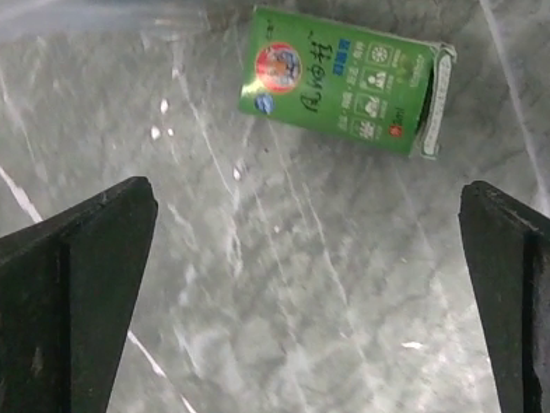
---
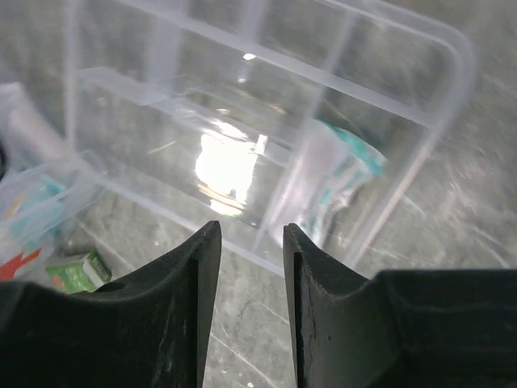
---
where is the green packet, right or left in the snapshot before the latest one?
Right.
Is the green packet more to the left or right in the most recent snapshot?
Left.
